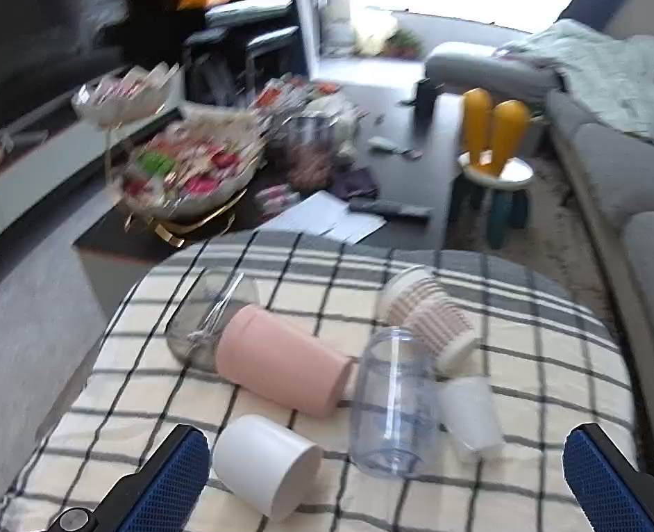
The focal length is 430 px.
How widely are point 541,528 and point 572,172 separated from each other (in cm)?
163.2

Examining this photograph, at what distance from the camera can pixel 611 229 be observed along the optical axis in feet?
3.45

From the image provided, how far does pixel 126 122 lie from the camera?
2.136ft

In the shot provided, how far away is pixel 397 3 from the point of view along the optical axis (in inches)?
157.98

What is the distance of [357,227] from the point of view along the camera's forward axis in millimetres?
757

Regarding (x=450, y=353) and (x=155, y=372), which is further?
(x=155, y=372)

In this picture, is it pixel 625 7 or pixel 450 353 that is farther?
pixel 625 7

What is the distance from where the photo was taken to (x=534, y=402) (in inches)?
14.36

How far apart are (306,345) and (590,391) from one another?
0.29 metres

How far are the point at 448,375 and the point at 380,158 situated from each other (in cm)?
72.6

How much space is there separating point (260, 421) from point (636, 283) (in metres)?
0.97

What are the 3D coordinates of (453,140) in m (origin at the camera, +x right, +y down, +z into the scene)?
(0.351, -0.365, 1.156)

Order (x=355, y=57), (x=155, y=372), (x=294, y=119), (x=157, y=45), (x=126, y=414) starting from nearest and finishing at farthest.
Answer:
1. (x=126, y=414)
2. (x=155, y=372)
3. (x=294, y=119)
4. (x=157, y=45)
5. (x=355, y=57)

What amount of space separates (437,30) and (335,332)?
463.6 centimetres

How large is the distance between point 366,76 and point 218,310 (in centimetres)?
345.2

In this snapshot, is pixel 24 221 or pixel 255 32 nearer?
pixel 24 221

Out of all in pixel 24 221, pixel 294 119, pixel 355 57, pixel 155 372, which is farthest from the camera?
pixel 355 57

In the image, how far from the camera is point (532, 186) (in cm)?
180.7

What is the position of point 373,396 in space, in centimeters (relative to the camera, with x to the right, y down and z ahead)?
(3.5, 9.9, 31.4)

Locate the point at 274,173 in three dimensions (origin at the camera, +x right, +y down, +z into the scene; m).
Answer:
(-0.117, -0.201, 0.917)

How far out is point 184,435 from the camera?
0.316ft

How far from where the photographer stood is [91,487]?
30.1 cm

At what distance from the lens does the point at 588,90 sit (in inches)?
65.35
